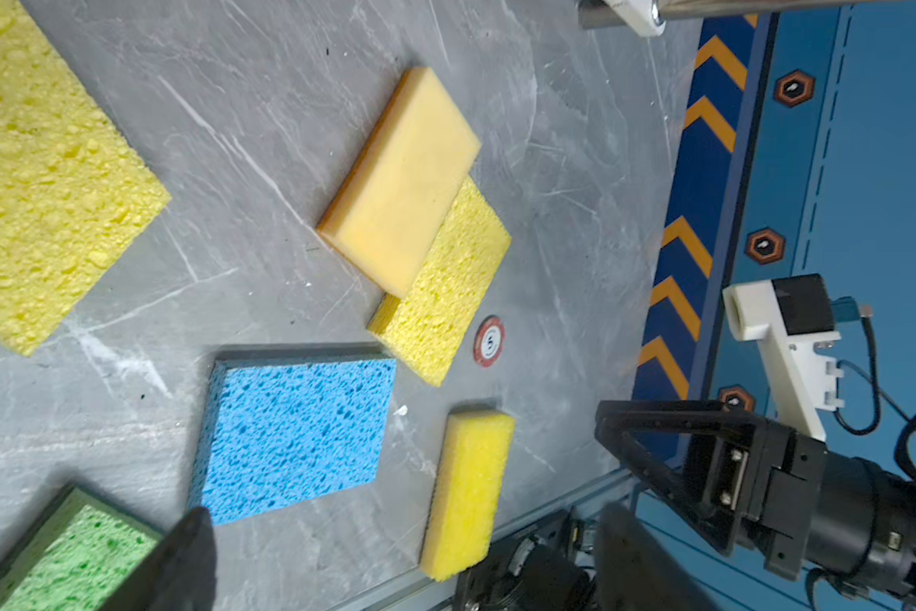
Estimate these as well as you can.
[request] Is the blue rectangular sponge @ [293, 429] more than 5 cm in width?
[reply] yes
[request] What's the distance from my viewpoint to the blue rectangular sponge @ [293, 429], in cm? Digits only.
[reply] 28.7
